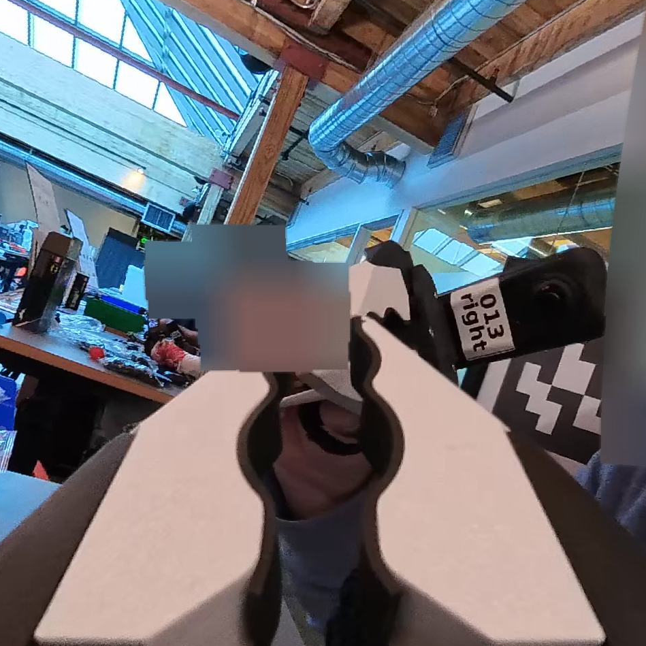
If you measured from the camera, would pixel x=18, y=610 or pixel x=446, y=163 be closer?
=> pixel x=18, y=610
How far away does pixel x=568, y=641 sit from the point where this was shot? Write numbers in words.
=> six centimetres
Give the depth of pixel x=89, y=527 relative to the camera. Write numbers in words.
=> seven centimetres
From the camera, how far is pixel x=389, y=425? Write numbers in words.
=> ten centimetres
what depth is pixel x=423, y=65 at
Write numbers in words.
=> three hundred two centimetres
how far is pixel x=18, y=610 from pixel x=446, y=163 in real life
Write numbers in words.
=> four hundred fifty-five centimetres
